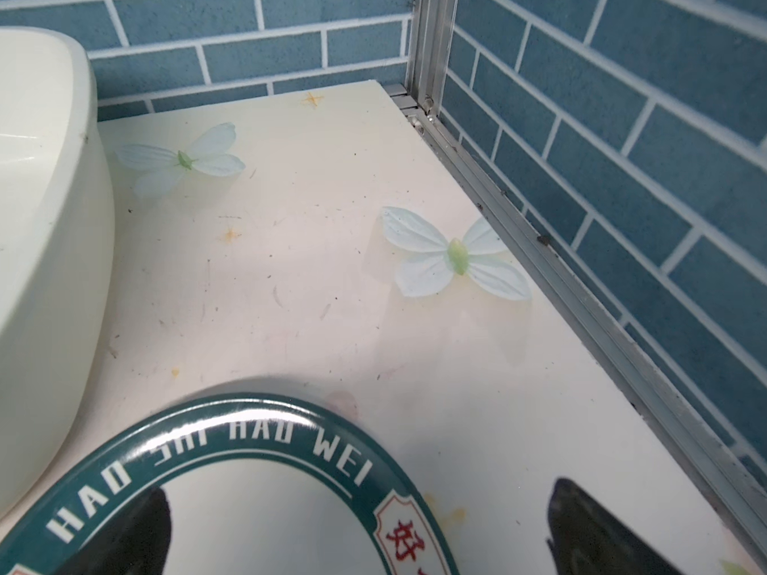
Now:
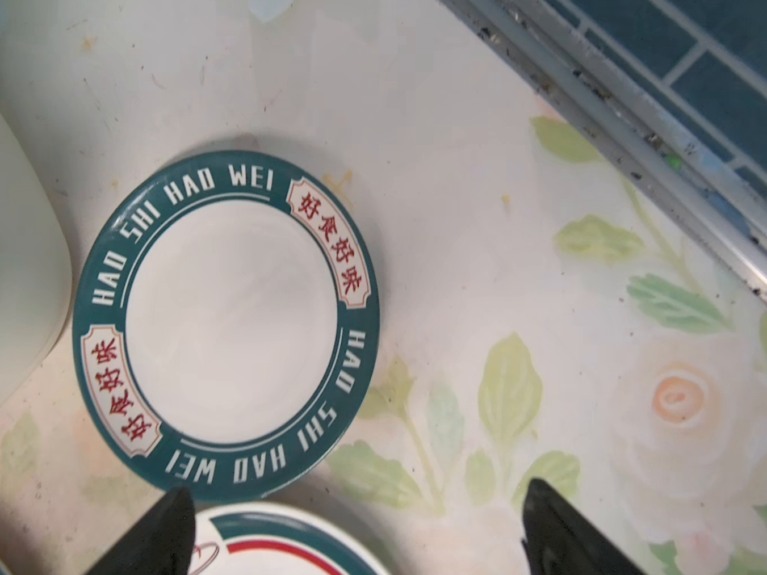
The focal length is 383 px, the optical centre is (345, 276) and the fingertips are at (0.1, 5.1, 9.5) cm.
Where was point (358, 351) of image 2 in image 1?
out of view
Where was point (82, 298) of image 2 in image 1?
[38, 514]
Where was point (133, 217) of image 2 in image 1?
[174, 431]
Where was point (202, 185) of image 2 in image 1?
[276, 434]
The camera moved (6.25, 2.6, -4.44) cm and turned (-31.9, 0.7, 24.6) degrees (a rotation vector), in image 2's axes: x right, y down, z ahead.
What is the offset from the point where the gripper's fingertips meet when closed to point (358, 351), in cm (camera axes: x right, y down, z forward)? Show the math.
Match in image 1: out of view, so can't triangulate
Estimated depth ≈ 21.1 cm
Right of the camera ≈ 0.7 cm
Down from the camera ≈ 3.8 cm
From the fingertips = (right, down, depth) - fingertips = (0.7, 3.8, 21.1) - (0.1, 5.1, 9.5) = (0.6, -1.3, 11.6) cm
If I closed now, would that point be between the fingertips? no
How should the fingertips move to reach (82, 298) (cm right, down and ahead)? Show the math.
Match in image 1: (38, 514)
Lens distortion: small, but non-square pixels can throw off triangulation
Estimated depth ≈ 22.7 cm
Right of the camera = (x - centre x) · depth / focal length = (82 - 345) · 22.7 / 383 = -15.6 cm
Down from the camera = (y - centre y) · depth / focal length = (298 - 276) · 22.7 / 383 = 1.3 cm
From the fingertips = (right, down, depth) - fingertips = (-15.6, 1.3, 22.7) - (0.1, 5.1, 9.5) = (-15.7, -3.8, 13.2) cm
If I closed now, would that point be between the fingertips? no
